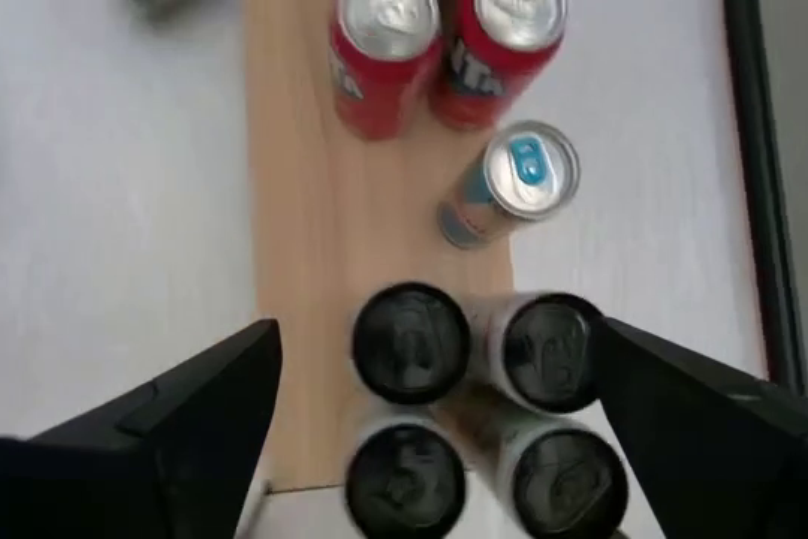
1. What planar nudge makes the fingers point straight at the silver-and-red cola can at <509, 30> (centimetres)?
right by 5.5 centimeters and up by 8.6 centimeters
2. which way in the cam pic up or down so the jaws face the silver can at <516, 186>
up
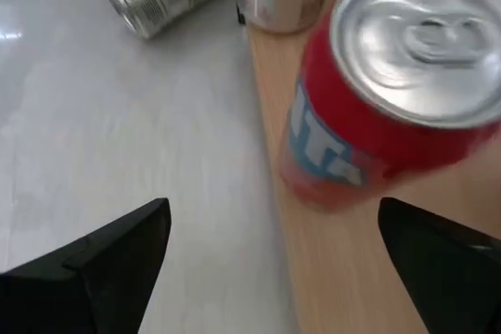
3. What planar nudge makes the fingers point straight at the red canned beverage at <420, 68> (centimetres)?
right by 3.6 centimeters and up by 5.3 centimeters
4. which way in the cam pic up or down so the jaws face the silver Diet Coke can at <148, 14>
up
